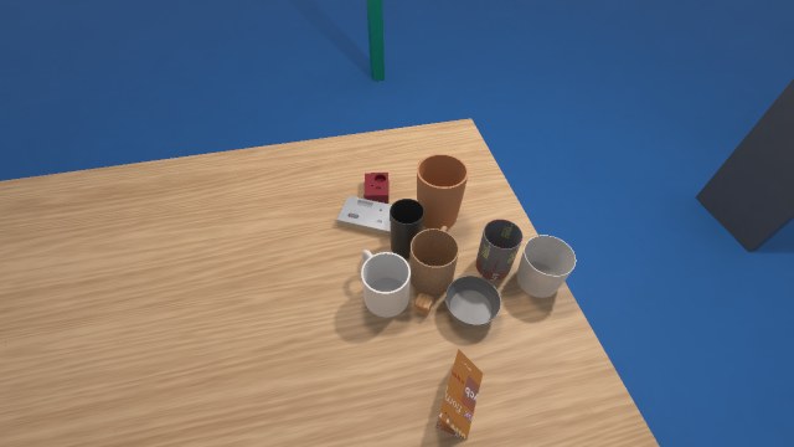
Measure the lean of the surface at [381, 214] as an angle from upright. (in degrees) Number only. 90
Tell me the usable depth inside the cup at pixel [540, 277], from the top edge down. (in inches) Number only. 3.1
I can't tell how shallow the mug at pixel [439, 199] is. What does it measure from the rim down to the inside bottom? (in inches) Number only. 5.1
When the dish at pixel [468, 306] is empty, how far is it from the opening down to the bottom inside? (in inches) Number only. 1.2
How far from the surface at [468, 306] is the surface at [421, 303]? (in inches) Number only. 3.5
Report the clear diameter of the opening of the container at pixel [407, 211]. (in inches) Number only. 2.4
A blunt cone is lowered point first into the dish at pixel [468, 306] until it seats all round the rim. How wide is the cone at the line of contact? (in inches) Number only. 3.7
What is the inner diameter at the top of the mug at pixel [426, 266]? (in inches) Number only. 3.1
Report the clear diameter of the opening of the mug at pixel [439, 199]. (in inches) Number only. 3.6
